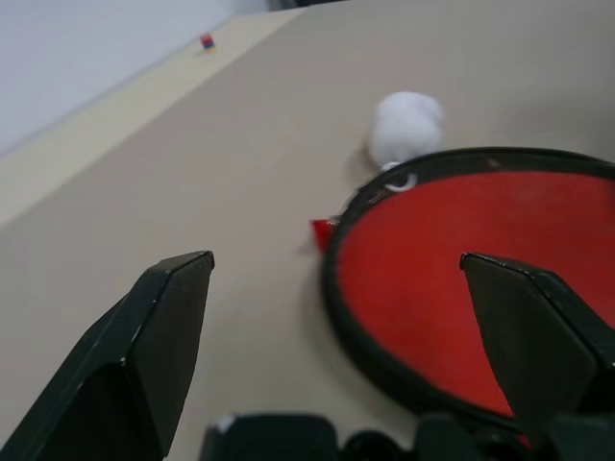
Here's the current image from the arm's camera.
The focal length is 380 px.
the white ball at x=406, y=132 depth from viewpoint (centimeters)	25
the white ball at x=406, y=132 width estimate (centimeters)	5
